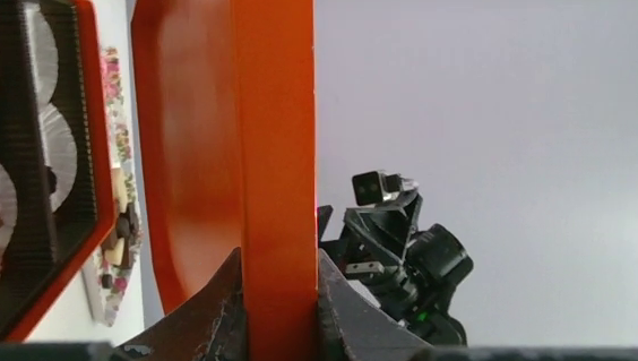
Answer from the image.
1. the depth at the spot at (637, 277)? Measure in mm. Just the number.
961
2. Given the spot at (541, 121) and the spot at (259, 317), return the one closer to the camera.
spot at (259, 317)
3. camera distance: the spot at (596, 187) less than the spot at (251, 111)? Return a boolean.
False
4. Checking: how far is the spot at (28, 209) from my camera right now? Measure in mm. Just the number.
325
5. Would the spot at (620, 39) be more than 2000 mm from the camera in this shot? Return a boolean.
False
